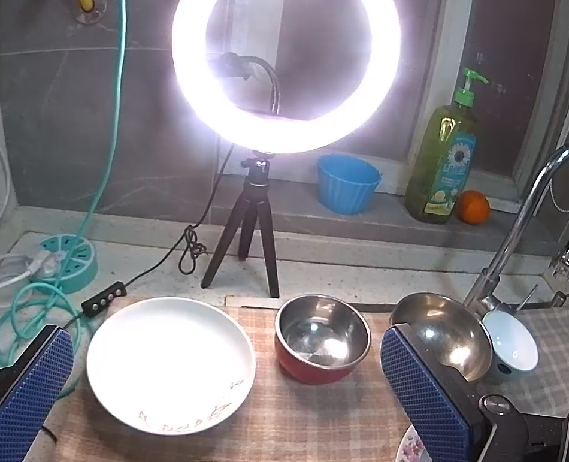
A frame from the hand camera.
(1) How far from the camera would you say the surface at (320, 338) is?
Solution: Approximately 0.440 metres.
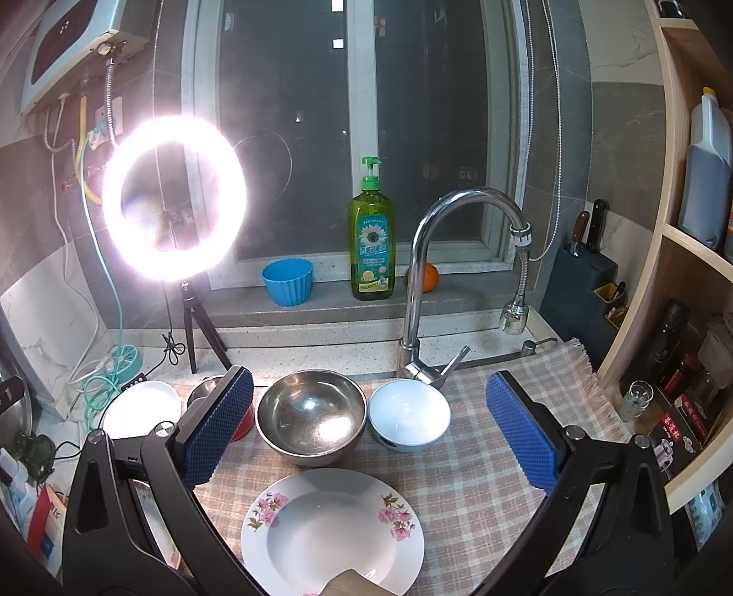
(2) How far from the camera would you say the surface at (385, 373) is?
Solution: Approximately 0.525 metres.
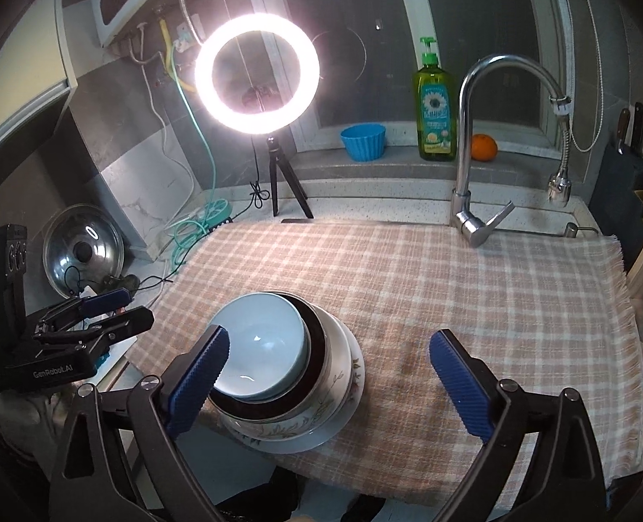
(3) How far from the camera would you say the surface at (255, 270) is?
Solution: Approximately 0.482 metres.
